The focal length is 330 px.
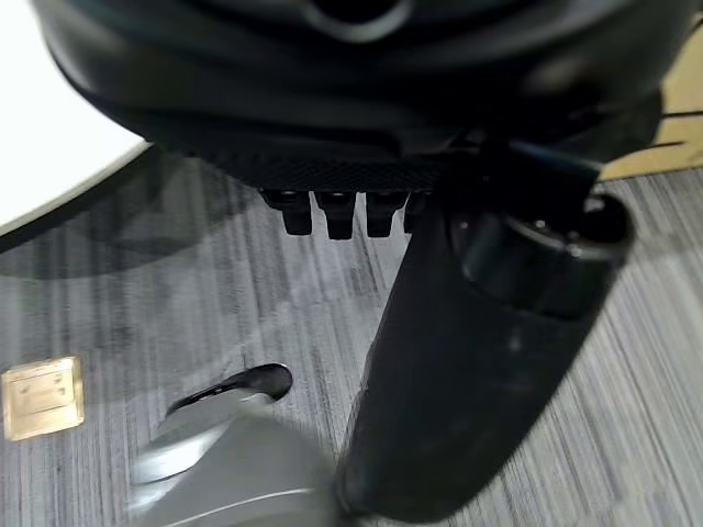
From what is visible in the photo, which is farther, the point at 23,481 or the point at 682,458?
the point at 682,458

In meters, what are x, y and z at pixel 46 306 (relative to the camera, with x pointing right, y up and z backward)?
(-0.572, -0.054, -0.595)

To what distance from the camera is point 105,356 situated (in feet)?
1.926

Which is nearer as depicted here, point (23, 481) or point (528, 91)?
point (528, 91)

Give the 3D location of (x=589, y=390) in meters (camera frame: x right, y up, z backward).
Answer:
(0.456, -0.234, -0.689)

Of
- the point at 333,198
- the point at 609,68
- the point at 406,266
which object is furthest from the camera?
the point at 333,198

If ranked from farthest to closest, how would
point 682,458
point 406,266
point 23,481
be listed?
point 682,458 → point 23,481 → point 406,266

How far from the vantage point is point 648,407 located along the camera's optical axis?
0.694 m

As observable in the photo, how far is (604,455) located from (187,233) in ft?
3.048

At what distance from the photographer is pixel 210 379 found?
600mm

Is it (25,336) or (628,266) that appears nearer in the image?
(25,336)

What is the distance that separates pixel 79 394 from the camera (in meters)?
0.566

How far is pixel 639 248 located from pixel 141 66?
1028 mm

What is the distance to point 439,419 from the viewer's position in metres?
0.062

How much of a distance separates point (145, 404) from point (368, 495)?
647 millimetres

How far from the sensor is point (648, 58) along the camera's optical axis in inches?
1.65

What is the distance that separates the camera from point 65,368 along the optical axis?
0.574m

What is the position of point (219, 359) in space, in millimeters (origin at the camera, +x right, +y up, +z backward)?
(-270, -151, -610)

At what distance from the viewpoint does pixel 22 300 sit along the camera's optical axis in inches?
23.33

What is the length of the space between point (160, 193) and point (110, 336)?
11.37 inches

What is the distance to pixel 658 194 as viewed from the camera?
0.866 m

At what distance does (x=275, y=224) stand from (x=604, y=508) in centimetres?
84.1

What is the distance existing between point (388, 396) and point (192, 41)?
65mm
